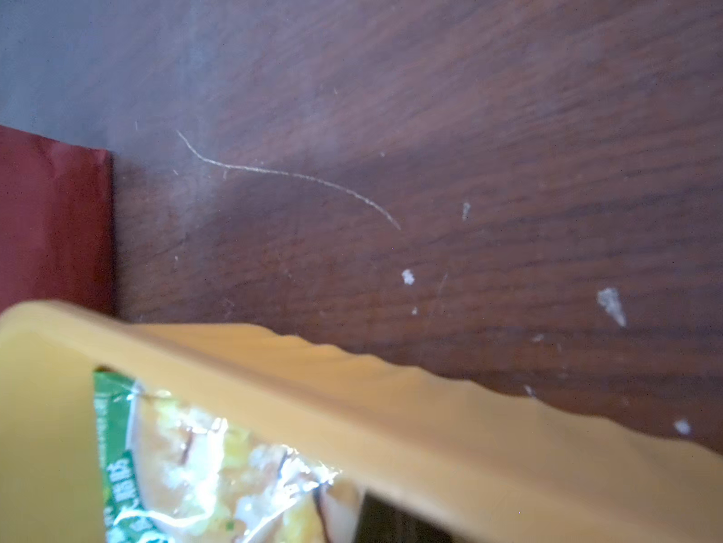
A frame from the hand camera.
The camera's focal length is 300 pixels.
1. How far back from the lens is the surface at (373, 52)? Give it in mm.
109 mm
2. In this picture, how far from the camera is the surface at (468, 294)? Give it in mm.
90 mm
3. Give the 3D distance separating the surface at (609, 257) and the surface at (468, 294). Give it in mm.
37 mm
